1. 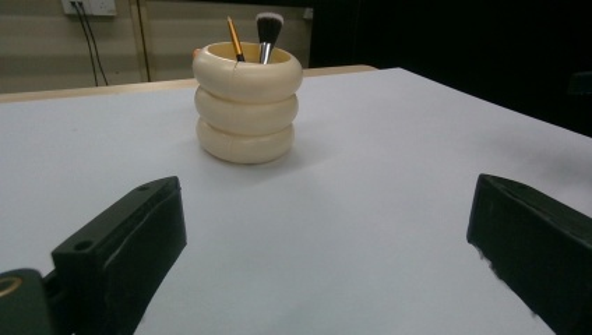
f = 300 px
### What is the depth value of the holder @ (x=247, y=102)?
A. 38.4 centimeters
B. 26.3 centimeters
B

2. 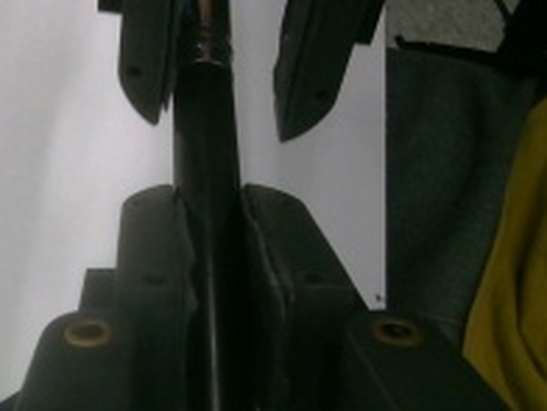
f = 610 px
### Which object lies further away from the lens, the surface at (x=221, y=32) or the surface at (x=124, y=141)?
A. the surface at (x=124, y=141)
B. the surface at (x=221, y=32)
A

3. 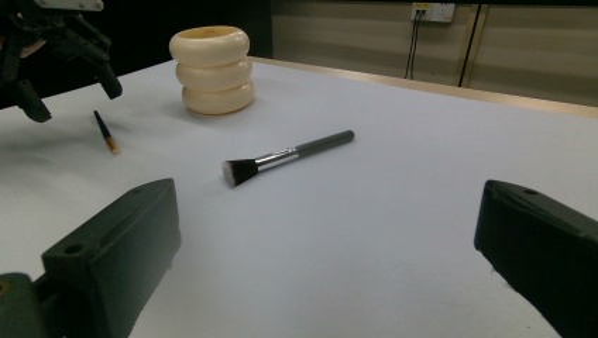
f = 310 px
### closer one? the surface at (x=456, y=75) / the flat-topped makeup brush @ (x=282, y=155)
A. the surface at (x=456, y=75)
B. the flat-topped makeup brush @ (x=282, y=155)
B

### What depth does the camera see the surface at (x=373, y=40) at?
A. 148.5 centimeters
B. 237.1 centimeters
A

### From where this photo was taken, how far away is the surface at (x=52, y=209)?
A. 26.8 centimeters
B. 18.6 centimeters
A

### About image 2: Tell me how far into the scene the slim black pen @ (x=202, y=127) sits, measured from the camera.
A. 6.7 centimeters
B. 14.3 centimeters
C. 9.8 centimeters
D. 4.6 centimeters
C

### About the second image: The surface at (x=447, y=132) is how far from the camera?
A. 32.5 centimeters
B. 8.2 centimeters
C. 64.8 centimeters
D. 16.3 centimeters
A

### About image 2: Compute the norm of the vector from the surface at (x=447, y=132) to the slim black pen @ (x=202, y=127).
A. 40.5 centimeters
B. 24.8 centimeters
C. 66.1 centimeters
B

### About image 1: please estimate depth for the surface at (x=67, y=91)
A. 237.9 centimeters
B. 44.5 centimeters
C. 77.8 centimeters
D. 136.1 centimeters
B

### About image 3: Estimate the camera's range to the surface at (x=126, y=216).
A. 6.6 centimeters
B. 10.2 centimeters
A

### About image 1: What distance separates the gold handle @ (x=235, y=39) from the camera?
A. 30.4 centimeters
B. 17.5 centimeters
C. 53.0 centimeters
A

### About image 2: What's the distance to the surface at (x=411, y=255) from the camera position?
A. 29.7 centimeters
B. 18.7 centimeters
A

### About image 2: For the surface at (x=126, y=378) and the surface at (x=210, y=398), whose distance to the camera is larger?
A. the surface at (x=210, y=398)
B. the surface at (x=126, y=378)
A

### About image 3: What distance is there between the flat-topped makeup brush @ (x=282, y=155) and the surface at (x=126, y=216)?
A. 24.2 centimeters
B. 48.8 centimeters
A

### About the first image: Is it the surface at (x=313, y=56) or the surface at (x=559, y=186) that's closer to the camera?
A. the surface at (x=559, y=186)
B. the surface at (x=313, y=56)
A

